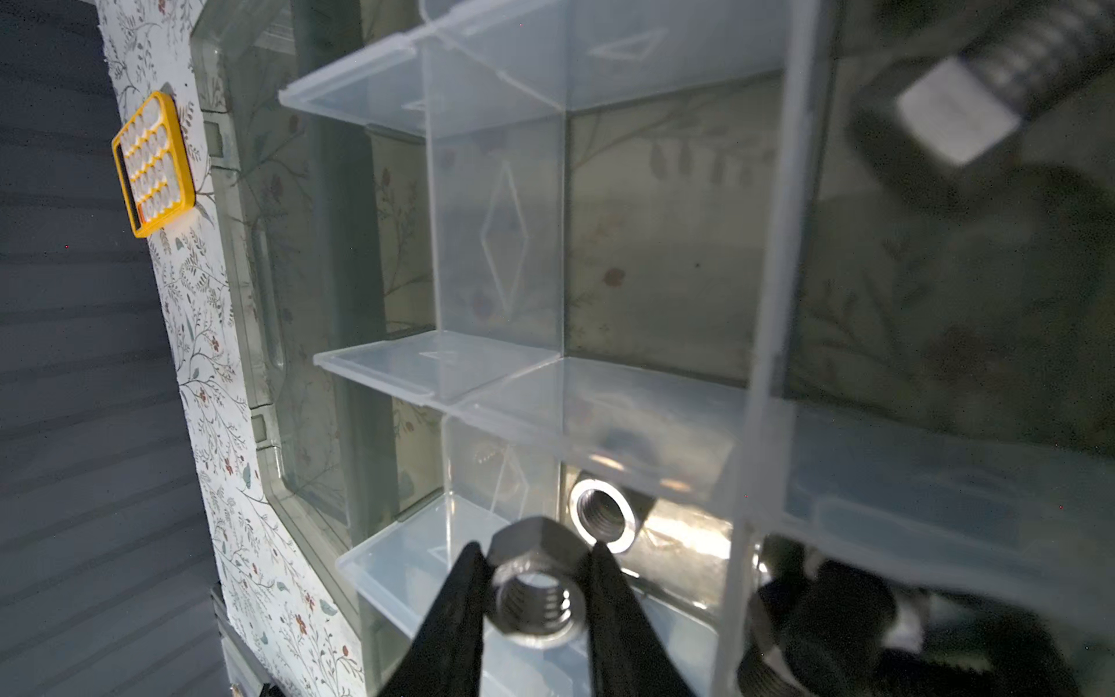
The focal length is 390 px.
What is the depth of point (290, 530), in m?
0.27
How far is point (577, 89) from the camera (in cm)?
10.2
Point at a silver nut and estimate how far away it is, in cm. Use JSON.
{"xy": [536, 553], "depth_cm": 8.3}
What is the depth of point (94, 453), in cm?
46.9
